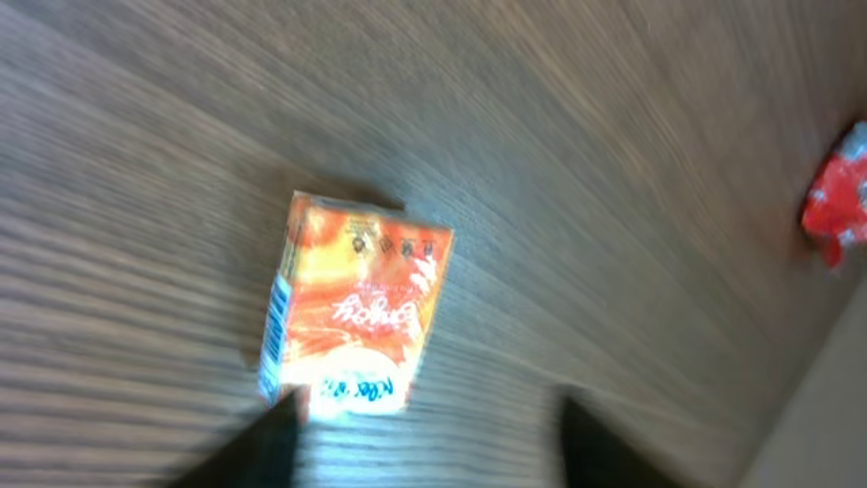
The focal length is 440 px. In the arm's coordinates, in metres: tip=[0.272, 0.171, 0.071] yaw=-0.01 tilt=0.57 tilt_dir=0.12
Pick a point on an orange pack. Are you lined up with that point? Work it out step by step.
Orange pack: at (359, 278)
Spot straight below the gripper: (337, 304)
Error right in the picture ≈ 0.008 m
Error up in the picture ≈ 0.007 m
Picture right, in the arm's axes = (cos(yaw), sin(yaw)) = (cos(-0.01), sin(-0.01)) = (1.000, -0.010)
Picture up, in the arm's axes = (-sin(yaw), cos(yaw)) = (0.010, 1.000)
Move = error right × picture right + error up × picture up = 0.008 × (1.000, -0.010) + 0.007 × (0.010, 1.000) = (0.008, 0.007) m
Target = tip + move = (0.272, 0.171) + (0.008, 0.007) = (0.280, 0.178) m
Length of the move = √(0.008² + 0.007²) = 0.011 m
Lined up (within 0.02 m)? 0.011 < 0.02, so yes
